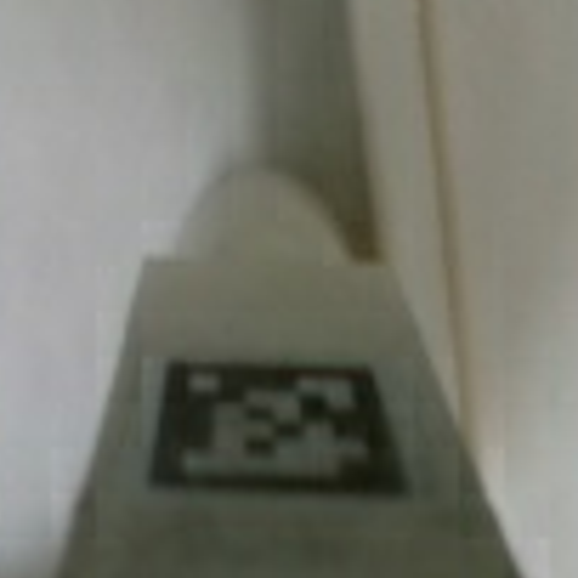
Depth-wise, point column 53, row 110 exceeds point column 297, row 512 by 0.069 m.
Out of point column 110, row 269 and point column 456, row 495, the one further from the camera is point column 110, row 269.
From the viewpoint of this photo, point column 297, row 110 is 0.138 m away.
